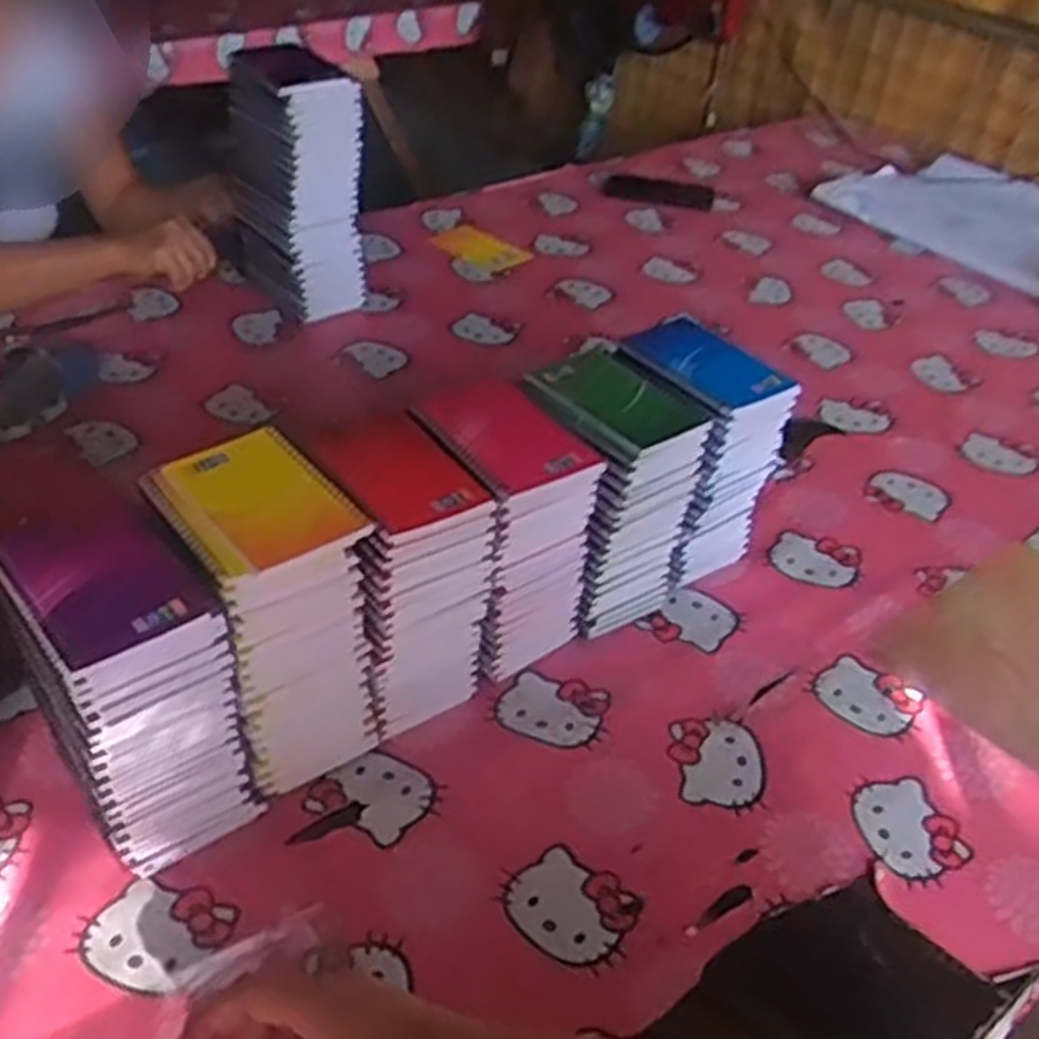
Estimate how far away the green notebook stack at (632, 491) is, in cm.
88.2
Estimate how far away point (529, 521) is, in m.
0.779
